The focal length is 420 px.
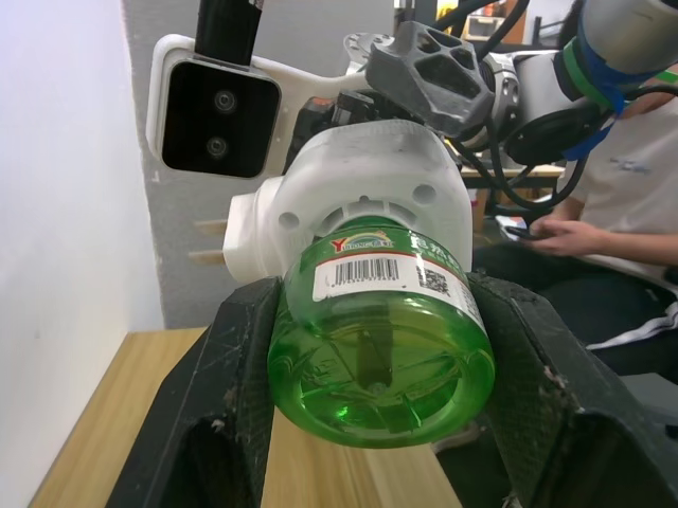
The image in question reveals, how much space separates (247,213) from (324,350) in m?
0.08

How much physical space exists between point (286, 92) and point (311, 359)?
12.2cm

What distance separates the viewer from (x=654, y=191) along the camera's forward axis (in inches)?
36.51

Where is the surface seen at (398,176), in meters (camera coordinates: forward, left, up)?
(0.105, -0.016, 0.019)

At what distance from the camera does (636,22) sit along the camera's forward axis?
8.21 inches

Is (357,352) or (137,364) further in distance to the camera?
(137,364)

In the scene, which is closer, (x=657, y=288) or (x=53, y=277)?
(x=53, y=277)

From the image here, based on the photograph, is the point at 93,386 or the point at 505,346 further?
the point at 93,386

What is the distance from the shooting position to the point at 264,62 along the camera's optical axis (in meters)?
0.16

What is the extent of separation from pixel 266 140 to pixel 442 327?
12.2 centimetres

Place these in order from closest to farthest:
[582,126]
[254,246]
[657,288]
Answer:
1. [254,246]
2. [582,126]
3. [657,288]

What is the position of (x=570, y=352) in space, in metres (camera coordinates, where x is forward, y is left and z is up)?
(0.063, -0.036, -0.015)

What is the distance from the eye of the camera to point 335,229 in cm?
10.6

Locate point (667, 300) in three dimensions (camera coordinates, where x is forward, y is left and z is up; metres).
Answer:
(0.916, -0.743, -0.106)

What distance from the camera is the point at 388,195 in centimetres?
10.7

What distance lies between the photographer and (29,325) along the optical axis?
0.995ft

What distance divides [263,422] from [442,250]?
0.05 metres

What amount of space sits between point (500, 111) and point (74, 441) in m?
0.42

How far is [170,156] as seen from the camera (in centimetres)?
15.7

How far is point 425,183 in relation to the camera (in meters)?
0.11

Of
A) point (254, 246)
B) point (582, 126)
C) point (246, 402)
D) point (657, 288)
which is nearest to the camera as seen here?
point (246, 402)

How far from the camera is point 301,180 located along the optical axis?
10.8cm

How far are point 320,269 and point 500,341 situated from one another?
0.116 feet
